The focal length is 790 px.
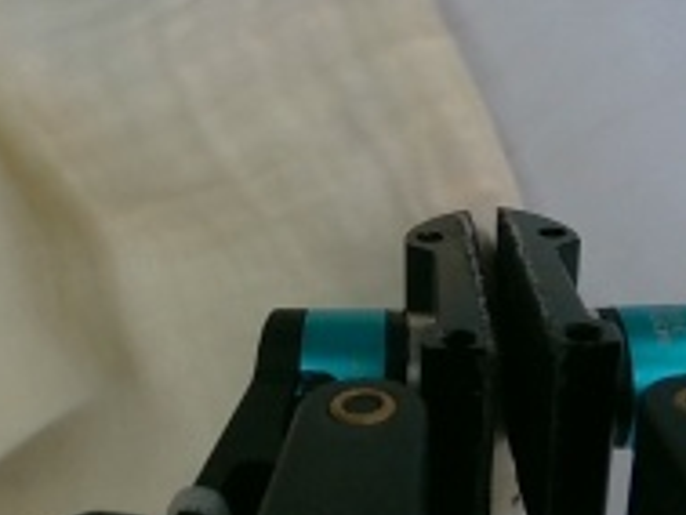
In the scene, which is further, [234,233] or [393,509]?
[234,233]

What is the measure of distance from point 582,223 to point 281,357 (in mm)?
72

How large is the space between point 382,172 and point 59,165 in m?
0.06

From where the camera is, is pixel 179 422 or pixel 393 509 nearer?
pixel 393 509

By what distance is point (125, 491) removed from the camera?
0.398 feet

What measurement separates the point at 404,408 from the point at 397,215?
0.190 feet

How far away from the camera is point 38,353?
0.14 meters

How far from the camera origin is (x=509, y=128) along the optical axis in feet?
0.46

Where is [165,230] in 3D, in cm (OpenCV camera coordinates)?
(-3.1, -0.5, 14.1)

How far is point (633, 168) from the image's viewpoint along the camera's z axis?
0.14 m

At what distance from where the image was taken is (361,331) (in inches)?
3.43

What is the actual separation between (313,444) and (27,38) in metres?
0.12

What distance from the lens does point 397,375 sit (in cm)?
8.4

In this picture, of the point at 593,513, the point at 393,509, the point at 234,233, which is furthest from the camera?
the point at 234,233

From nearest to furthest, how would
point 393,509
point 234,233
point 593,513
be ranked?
point 393,509
point 593,513
point 234,233

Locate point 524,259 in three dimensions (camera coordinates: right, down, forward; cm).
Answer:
(2.1, 0.0, 9.2)

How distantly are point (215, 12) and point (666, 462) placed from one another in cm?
11.9

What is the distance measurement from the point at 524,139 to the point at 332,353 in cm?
7.2

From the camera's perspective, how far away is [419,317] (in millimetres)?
90

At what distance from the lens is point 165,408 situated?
5.19 inches

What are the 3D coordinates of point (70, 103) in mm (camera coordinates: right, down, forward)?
(-50, -28, 149)

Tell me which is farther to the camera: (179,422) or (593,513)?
(179,422)

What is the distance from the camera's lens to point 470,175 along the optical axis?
0.12 m
